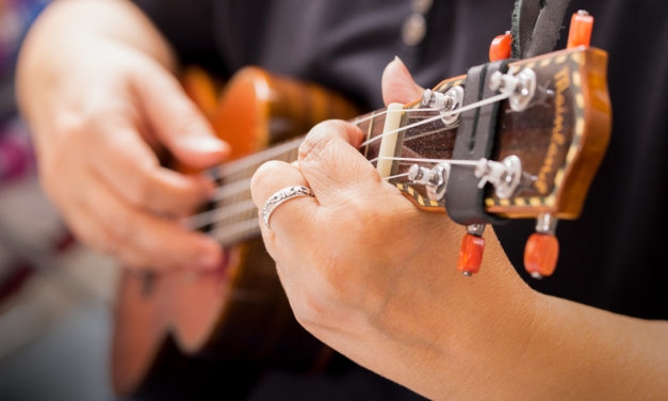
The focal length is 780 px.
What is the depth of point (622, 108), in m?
0.42
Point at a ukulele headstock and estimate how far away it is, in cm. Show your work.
Position in the image: (514, 142)
Endpoints: (388, 180), (609, 114)
Span in pixels = √((609 − 388)² + (180 − 114)²) = 231 px
True span ≈ 9.0 cm
Depth = focal length × true span / span in pixels = 780 × 9.0 / 231 = 30.4 cm
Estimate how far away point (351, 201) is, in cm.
33.0
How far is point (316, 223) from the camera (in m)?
0.34
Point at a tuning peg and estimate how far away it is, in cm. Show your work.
Position in the image: (542, 247)
Endpoints: (537, 277), (548, 213)
Span in pixels = √((548 − 537)² + (277 − 213)²) = 65 px
True span ≈ 2.4 cm
Depth = focal length × true span / span in pixels = 780 × 2.4 / 65 = 28.8 cm
